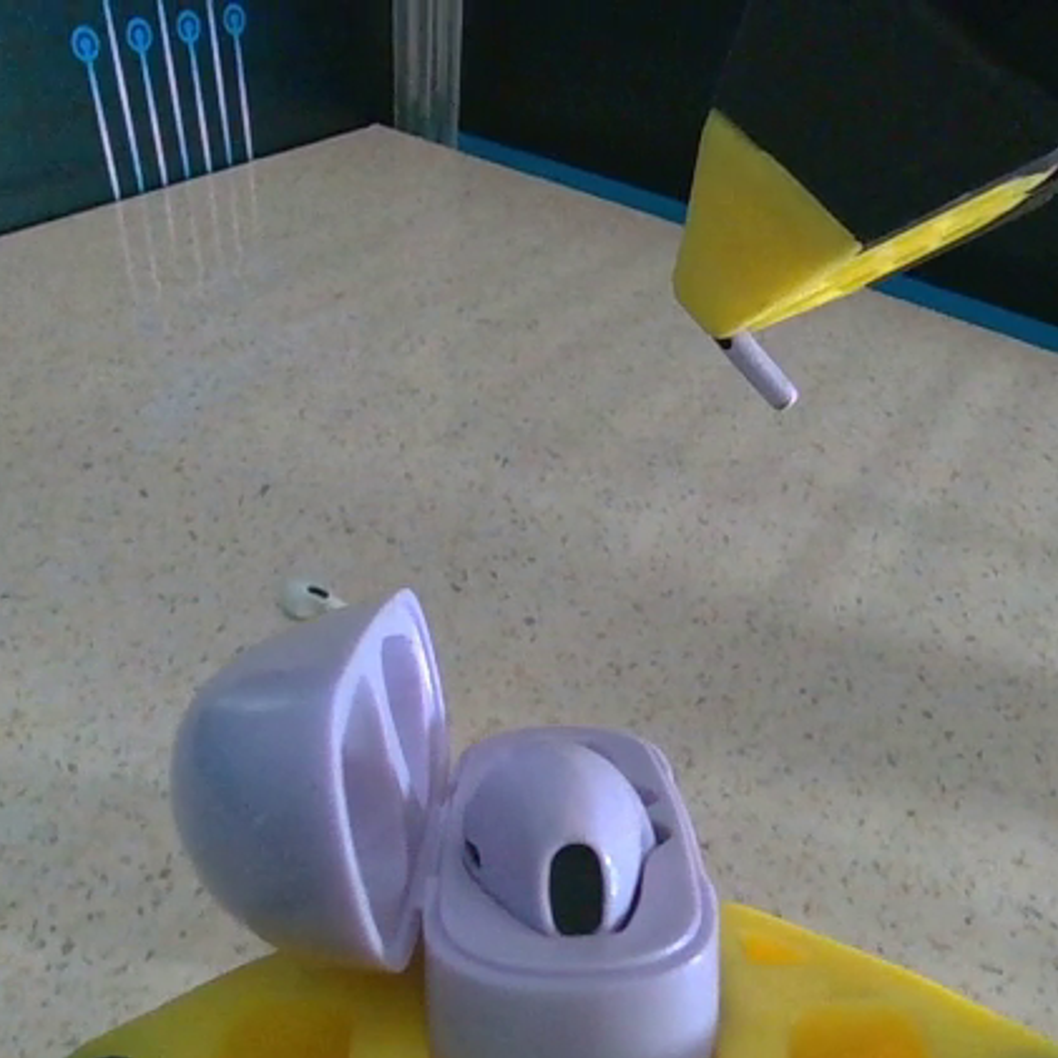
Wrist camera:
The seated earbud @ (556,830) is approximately 1.3 cm in width.
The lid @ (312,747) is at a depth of 5.9 cm.
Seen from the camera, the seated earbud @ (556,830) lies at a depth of 6.3 cm.
